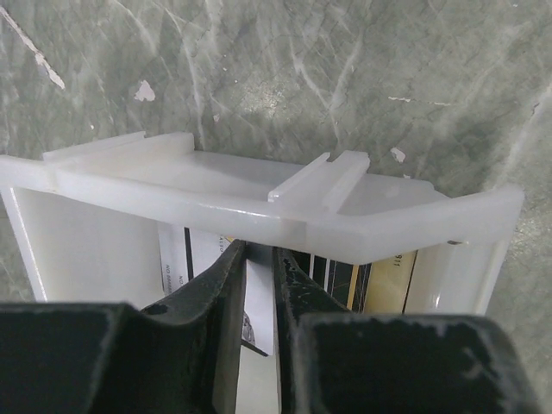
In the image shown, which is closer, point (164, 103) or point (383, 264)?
point (383, 264)

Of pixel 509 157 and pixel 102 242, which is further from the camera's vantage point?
pixel 102 242

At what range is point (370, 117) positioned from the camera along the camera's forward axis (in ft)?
0.462

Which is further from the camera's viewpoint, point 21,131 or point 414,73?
point 21,131

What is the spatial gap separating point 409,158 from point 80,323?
0.133m

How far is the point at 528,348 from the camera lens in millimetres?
148

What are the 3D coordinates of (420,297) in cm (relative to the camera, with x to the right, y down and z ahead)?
(6.0, 3.7, 14.0)

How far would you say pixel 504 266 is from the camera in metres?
0.140

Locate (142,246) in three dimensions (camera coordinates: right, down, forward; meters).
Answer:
(-0.074, 0.021, 0.189)

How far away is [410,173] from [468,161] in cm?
2.2

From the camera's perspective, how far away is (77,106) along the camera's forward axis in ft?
0.683

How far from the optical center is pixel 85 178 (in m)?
0.108

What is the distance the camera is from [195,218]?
0.312 ft

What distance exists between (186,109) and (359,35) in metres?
0.092

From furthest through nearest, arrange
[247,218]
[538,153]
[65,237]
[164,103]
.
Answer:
[164,103] > [65,237] > [538,153] > [247,218]

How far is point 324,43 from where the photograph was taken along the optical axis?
138 millimetres

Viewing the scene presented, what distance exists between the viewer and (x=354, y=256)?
7.9 centimetres

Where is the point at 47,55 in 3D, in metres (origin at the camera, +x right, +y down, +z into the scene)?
(-0.138, -0.093, 0.203)

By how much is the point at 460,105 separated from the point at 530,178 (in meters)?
0.038

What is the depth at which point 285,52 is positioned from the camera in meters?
0.145

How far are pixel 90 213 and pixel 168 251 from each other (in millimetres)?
54

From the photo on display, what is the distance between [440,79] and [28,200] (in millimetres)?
166

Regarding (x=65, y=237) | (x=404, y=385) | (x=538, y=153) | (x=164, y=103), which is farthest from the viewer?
(x=164, y=103)
